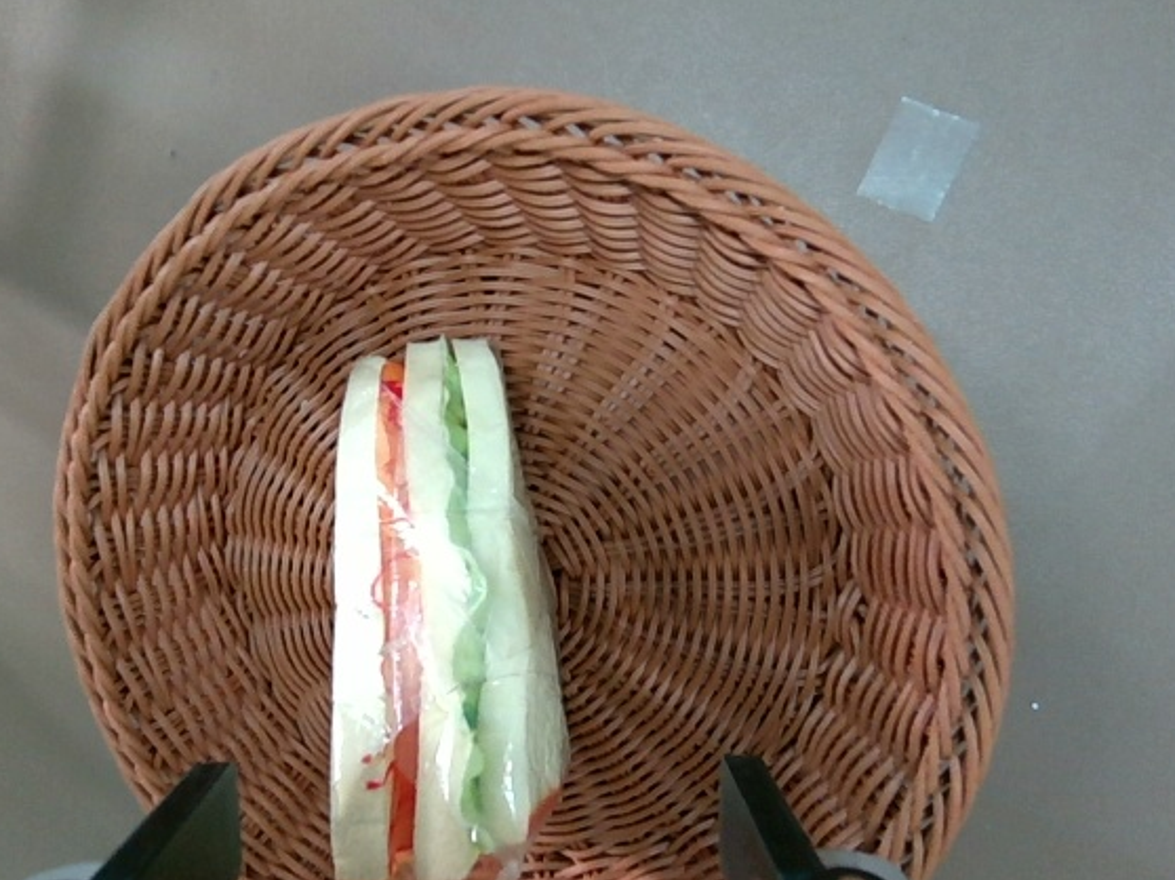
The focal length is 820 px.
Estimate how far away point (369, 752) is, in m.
0.185
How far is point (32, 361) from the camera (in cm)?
33.1
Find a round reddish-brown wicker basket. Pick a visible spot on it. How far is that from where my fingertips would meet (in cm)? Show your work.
Where the fingertips would meet: at (474, 732), depth ≈ 16.3 cm
Round reddish-brown wicker basket: at (761, 468), depth ≈ 25.8 cm
Forward = object depth − fingertip depth = 25.8 − 16.3 = 9.5 cm
Right of the fingertips ≈ 8.4 cm
Down from the fingertips ≈ -5.3 cm
Total distance = √(forward² + right² + down²) = √(9.5² + 8.4² + (-5.3)²) = 13.7 cm
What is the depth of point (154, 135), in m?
0.300
